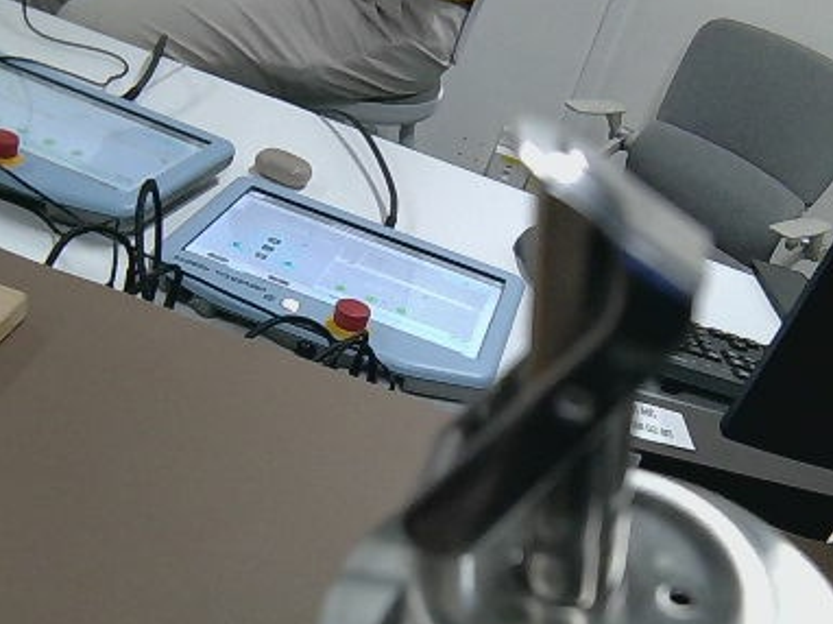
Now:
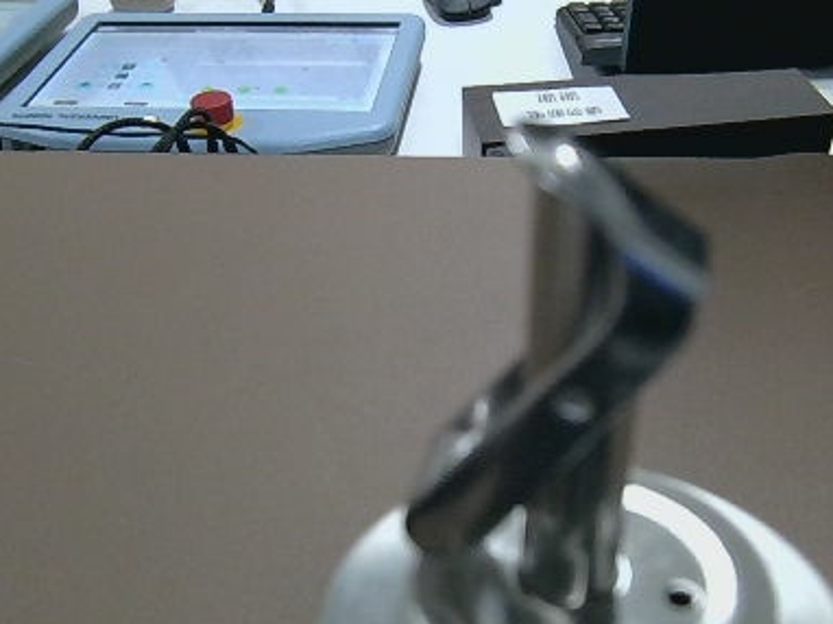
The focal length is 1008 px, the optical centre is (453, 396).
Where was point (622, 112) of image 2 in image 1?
[689, 443]
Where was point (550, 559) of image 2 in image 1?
moved
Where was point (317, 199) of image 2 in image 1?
hidden
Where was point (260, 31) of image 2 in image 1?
[388, 245]
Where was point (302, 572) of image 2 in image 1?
out of view
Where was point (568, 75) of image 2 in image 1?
hidden
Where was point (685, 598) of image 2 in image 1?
moved
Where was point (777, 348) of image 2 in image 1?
out of view
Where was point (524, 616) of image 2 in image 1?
moved
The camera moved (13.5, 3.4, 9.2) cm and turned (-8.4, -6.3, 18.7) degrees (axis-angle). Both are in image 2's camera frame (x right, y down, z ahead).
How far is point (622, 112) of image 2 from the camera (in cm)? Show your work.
In image 1: (689, 443)
Lens distortion: small
With the camera's turn undone = (689, 443) rotated by (8.4, 6.3, -18.7) degrees = (789, 196)
Parallax in x = 789 - 622 = 167 px
Pixels from centre = 789 - 453 = 336 px
Depth = (focal length * move right - pixels from centre * move ahead) / parallax = (1008 * 13.5 - 336 * 9.2) / 167 = (13608 - 3091.2) / 167 = 10516.8 / 167 = 63.0 cm
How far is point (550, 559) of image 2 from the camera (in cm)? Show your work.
In image 1: it moved, so can't triangulate
Estimated depth ~ 16.7 cm
